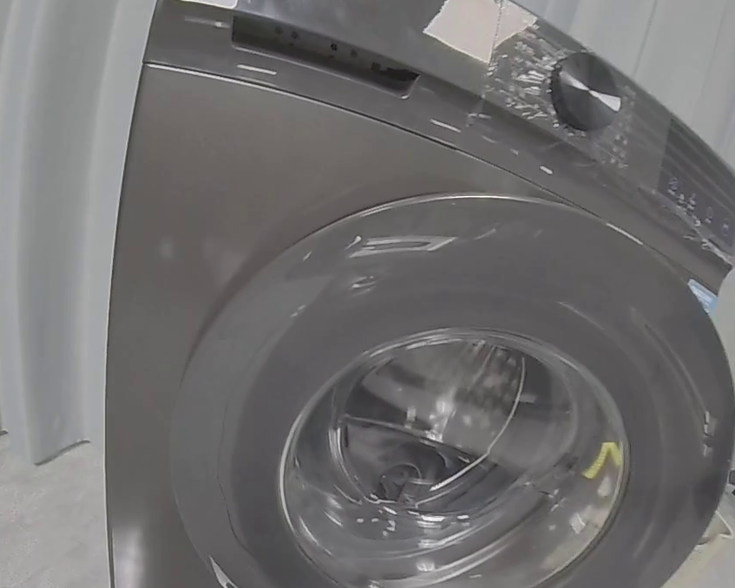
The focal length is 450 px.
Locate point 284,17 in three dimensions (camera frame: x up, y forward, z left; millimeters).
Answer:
(171, 264, 46)

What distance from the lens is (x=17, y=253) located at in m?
0.637

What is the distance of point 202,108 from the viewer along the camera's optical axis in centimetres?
27.8

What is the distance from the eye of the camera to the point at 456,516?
48.9 centimetres

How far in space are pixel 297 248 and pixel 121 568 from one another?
0.373m

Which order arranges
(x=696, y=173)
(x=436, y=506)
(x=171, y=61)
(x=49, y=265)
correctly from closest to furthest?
(x=171, y=61)
(x=696, y=173)
(x=436, y=506)
(x=49, y=265)

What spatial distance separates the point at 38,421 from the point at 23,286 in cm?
28.6

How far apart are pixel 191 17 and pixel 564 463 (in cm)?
54.5

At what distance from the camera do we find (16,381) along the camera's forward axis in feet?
2.290

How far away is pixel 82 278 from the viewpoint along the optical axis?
748mm

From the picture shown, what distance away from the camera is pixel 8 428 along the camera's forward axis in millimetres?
739

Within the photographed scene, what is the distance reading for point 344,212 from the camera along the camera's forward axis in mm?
324

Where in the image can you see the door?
[463,283]

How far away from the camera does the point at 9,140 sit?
609 millimetres

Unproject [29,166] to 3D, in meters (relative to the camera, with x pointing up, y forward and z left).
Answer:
(0.235, 0.616, 0.520)

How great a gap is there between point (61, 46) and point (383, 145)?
62.6 centimetres

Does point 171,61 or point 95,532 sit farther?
point 95,532

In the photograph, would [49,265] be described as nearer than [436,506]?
No
